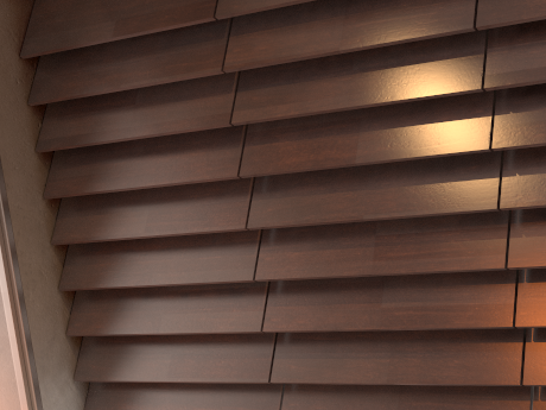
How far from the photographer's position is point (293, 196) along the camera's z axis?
374 centimetres

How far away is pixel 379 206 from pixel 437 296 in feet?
1.18

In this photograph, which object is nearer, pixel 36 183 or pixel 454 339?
pixel 454 339

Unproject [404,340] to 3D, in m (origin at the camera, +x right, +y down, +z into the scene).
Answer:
(0.45, 0.47, 3.60)

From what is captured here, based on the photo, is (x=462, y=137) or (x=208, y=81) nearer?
(x=462, y=137)

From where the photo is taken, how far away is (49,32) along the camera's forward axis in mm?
4263

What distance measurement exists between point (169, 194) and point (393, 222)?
968mm

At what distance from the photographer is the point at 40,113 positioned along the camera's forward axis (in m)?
4.40

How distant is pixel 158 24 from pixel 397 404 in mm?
1618

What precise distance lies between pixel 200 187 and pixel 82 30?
0.77m

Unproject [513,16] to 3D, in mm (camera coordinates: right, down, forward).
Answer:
(729, -574, 3136)

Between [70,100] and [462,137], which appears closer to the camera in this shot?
[462,137]

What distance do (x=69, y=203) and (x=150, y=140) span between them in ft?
1.67

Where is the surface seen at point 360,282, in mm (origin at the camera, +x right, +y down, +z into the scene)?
(306, 270, 3678)

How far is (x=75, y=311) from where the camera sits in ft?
14.5

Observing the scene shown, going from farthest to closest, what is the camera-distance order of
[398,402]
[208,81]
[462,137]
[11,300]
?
[11,300] → [208,81] → [398,402] → [462,137]

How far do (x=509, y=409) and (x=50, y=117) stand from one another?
2190 millimetres

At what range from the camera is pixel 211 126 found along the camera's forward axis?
384 centimetres

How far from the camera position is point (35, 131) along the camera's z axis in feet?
14.3

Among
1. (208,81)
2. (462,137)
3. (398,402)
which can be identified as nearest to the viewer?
(462,137)

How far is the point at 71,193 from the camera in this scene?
14.0 ft

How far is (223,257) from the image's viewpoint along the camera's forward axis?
3952mm

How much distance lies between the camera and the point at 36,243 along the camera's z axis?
4331 mm
